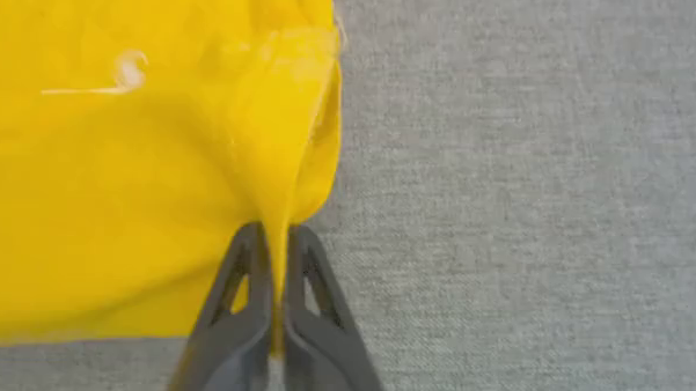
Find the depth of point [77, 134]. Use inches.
5.6 in
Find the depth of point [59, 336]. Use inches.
5.2 in
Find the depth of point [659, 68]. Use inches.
6.4 in
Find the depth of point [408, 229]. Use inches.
5.8 in
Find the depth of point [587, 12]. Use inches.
6.5 in
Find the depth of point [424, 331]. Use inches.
5.5 in
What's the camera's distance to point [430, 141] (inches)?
6.0 in
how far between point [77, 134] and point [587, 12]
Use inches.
5.6 in
